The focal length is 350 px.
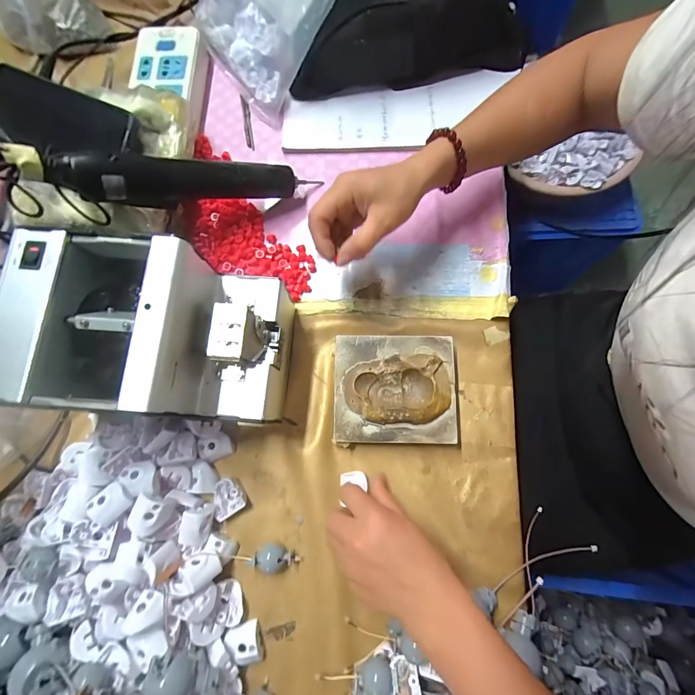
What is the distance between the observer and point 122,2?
0.540m

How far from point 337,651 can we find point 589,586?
1.159ft

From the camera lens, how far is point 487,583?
0.327 meters

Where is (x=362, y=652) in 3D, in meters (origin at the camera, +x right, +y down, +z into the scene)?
(0.013, 0.271, 0.312)

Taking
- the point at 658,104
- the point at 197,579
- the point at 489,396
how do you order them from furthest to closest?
the point at 489,396 > the point at 197,579 > the point at 658,104

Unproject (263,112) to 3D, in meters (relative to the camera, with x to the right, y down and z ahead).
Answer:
(-0.109, -0.304, 0.456)

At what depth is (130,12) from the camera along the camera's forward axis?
1.741 ft

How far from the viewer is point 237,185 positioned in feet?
1.192

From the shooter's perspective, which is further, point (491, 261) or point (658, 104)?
point (491, 261)

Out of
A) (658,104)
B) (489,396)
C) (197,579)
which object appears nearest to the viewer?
(658,104)

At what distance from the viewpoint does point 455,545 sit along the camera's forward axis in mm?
335

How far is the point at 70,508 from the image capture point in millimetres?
313

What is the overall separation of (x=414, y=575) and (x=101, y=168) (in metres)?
0.412

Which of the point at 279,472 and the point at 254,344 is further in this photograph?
the point at 279,472

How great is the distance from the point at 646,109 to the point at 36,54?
0.772 meters

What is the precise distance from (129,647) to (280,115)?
580mm

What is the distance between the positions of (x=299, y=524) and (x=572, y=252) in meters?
0.970

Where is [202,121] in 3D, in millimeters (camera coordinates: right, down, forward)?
(-189, -296, 460)

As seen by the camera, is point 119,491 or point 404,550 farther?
point 119,491

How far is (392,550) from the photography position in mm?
258

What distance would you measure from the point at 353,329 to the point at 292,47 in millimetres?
358

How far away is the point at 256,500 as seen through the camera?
0.348m

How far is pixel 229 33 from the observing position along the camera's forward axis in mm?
456
